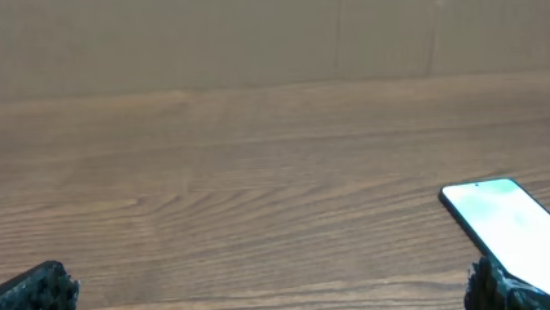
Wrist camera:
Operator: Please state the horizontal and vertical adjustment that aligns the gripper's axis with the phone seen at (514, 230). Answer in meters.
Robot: Right: 0.192m / down: 0.144m.
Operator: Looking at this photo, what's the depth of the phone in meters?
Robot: 0.336m.
